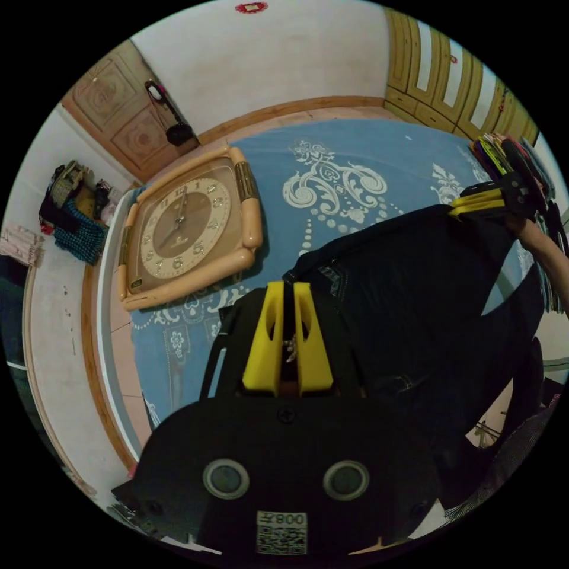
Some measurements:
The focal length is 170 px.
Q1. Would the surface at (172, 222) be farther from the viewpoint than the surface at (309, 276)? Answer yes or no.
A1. yes

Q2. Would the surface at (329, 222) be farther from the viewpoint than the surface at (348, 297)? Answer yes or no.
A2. yes

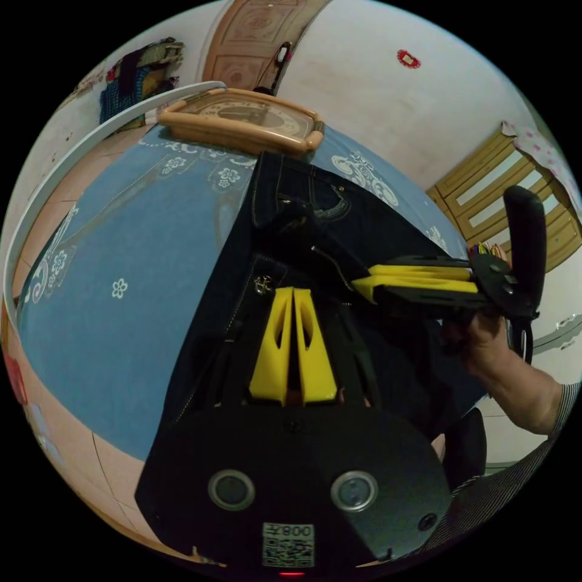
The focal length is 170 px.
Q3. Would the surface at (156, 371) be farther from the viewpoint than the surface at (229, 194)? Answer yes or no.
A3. no

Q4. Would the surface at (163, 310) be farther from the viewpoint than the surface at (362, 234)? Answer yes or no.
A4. no

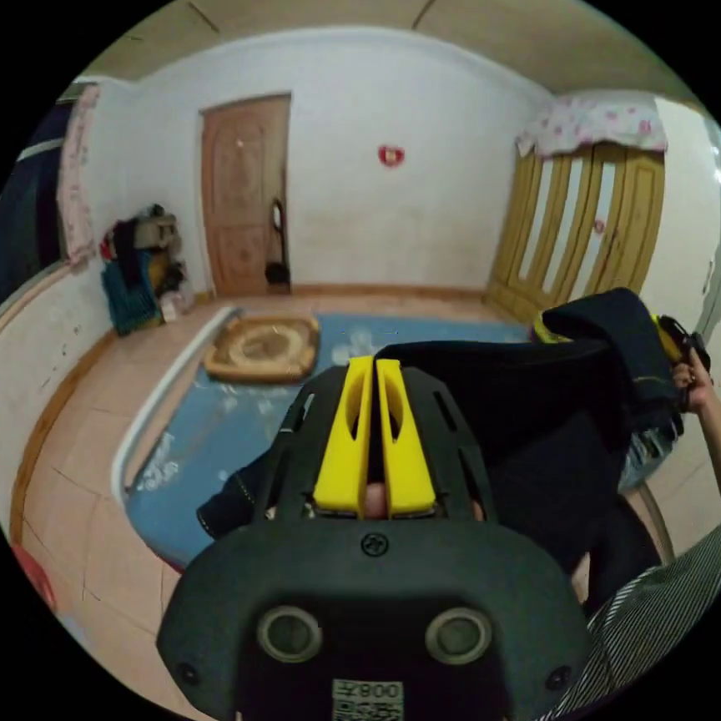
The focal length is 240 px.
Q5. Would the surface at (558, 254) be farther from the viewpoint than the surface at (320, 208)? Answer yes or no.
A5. no

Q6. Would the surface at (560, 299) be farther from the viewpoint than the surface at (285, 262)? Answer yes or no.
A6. no

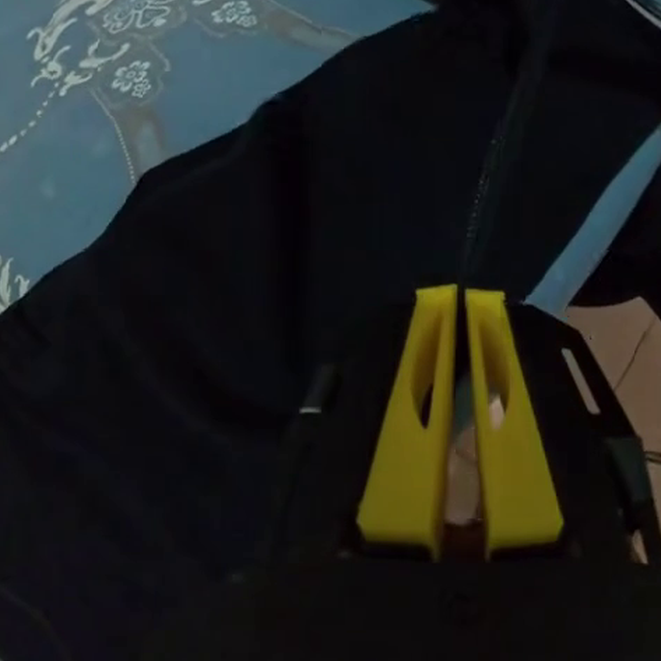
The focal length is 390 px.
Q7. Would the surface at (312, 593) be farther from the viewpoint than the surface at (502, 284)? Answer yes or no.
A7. no

